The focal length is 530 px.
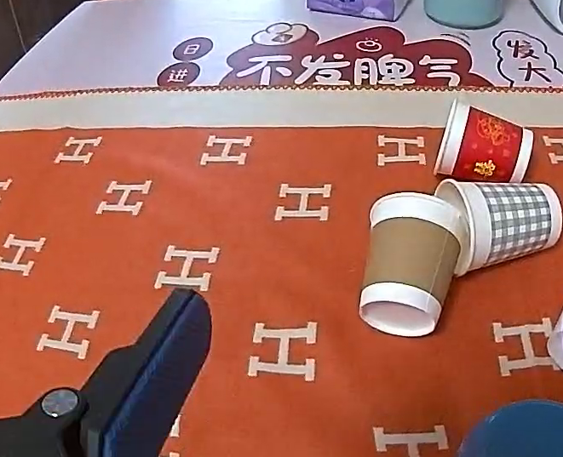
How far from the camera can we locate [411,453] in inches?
12.18

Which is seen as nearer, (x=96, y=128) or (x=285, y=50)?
(x=96, y=128)

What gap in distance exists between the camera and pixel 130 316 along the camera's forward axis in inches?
15.98

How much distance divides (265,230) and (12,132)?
0.38m

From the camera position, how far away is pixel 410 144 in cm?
50.6

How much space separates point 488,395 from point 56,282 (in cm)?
35.8

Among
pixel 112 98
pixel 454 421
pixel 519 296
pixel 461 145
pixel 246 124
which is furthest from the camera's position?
pixel 112 98

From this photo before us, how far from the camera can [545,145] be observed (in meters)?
0.48

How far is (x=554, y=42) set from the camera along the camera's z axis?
2.063 ft

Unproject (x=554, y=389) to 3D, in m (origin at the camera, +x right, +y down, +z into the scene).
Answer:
(0.182, 0.119, 0.318)

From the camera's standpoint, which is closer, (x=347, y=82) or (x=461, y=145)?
(x=461, y=145)

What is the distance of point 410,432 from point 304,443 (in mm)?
69

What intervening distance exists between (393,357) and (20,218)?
38.2cm

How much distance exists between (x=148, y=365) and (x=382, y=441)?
0.26 meters

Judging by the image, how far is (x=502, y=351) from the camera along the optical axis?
0.34 metres

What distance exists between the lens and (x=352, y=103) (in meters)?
0.56

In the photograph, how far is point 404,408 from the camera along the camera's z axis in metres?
0.33

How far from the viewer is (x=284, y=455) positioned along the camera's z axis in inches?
12.62

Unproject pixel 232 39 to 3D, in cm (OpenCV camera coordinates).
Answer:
(-7.5, -25.9, 69.6)

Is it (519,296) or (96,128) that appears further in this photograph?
(96,128)

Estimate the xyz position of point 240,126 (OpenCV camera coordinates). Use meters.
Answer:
(-0.045, -0.108, 0.555)

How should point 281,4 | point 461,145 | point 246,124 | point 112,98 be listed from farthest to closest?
point 281,4
point 112,98
point 246,124
point 461,145

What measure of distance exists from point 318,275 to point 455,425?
159 millimetres
